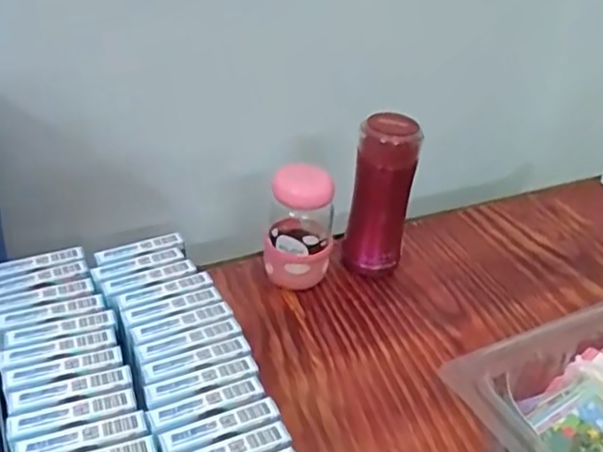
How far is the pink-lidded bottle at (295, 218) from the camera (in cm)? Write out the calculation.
Edge pixels: (308, 164), (292, 290)
True size ≈ 14.2 cm
Apparent size = √((308 − 292)² + (290 − 164)²) = 127 px
Focal length ≈ 630 px
Distance from the camera = focal length × true size / apparent size = 630 × 14.2 / 127 = 70.4 cm
